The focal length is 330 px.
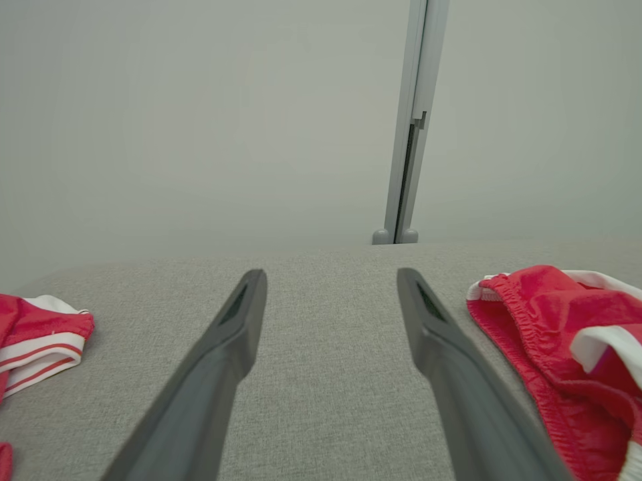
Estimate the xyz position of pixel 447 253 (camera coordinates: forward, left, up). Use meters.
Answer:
(0.426, -0.169, -0.017)

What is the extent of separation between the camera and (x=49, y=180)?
0.657 metres

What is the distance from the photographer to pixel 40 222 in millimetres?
693

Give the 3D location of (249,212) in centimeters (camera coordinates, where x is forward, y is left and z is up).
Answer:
(73.2, 15.4, 6.2)

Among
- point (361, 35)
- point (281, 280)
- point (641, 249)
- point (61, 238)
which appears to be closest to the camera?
point (281, 280)

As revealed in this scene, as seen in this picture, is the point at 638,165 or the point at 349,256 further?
the point at 638,165

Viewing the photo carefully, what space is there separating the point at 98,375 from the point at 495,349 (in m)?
0.311

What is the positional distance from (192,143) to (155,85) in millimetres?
112

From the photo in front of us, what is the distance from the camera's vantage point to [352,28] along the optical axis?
1.943ft

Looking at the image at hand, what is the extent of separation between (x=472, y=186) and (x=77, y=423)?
2.578 ft

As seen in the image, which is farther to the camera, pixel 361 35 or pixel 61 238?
pixel 61 238

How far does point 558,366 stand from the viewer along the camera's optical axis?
0.220 meters

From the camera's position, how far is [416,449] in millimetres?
190

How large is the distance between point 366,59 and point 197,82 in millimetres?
310

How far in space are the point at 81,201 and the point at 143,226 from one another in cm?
12.1

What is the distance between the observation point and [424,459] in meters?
0.184

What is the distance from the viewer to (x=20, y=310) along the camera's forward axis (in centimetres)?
26.8

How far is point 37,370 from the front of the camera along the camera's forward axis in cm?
24.5

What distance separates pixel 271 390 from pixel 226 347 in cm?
17.4

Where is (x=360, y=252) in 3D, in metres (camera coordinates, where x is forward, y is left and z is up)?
(0.431, -0.053, -0.017)

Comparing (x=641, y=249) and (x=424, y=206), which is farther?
(x=424, y=206)

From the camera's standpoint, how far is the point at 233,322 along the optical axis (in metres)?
0.082

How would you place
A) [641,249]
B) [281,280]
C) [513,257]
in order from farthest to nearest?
[641,249]
[513,257]
[281,280]
